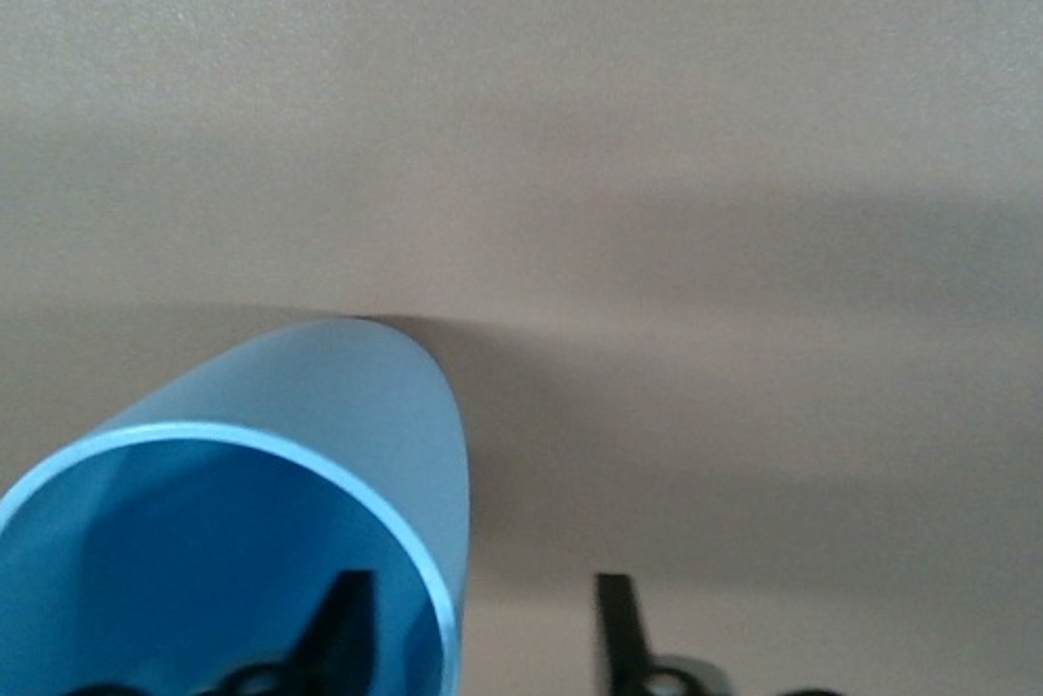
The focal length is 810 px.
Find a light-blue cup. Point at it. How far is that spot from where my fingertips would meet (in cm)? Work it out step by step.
Where the fingertips would meet: pixel (489, 619), depth ~ 16.4 cm
Light-blue cup: pixel (164, 557), depth ~ 17.3 cm
Ahead = object depth - fingertip depth = 17.3 - 16.4 = 0.9 cm
Right of the fingertips ~ -7.0 cm
Down from the fingertips ~ -1.0 cm
Total distance = sqrt(ahead**2 + right**2 + down**2) = sqrt(0.9**2 + (-7.0)**2 + (-1.0)**2) = 7.1 cm
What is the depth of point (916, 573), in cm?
23.2
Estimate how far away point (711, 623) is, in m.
0.24
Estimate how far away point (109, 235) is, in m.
0.21
